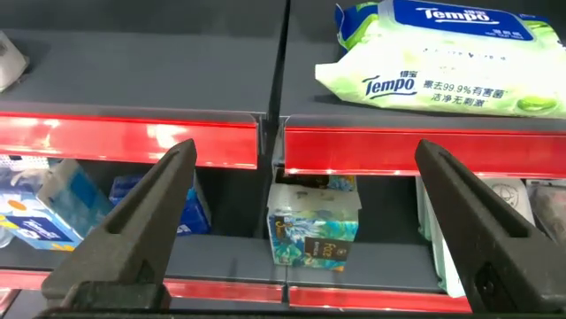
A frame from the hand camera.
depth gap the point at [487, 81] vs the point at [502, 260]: 12.6 centimetres
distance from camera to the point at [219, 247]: 60.6 centimetres
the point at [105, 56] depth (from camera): 30.1 centimetres
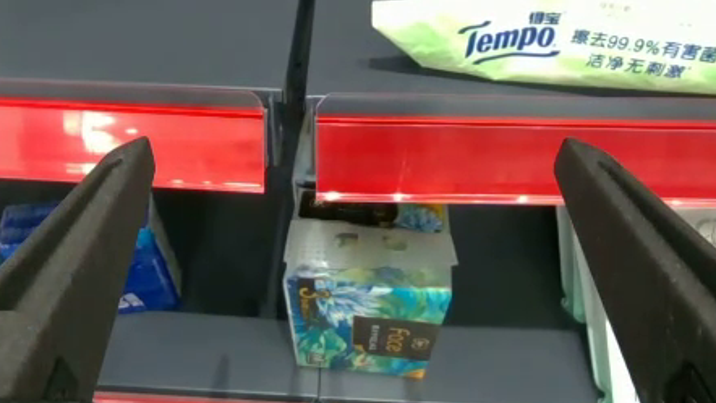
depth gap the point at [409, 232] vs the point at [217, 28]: 18.9 centimetres
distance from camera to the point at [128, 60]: 24.1 centimetres
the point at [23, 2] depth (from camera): 26.7 centimetres
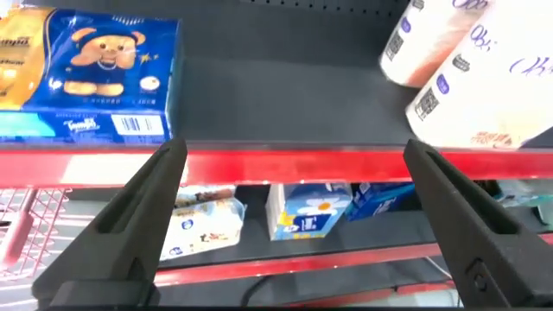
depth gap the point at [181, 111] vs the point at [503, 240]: 22.8 centimetres
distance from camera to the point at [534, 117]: 30.1 centimetres
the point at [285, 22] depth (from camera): 44.7 centimetres
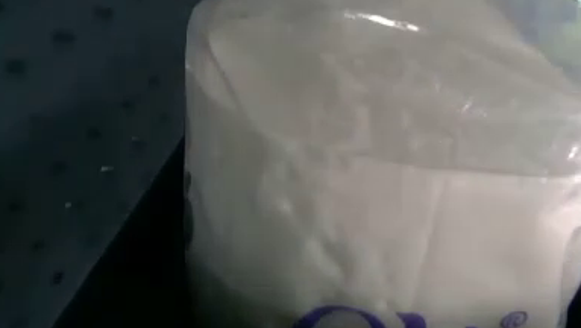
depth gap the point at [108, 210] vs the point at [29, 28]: 6.4 centimetres
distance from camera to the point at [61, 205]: 23.0 centimetres
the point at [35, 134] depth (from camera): 20.9 centimetres
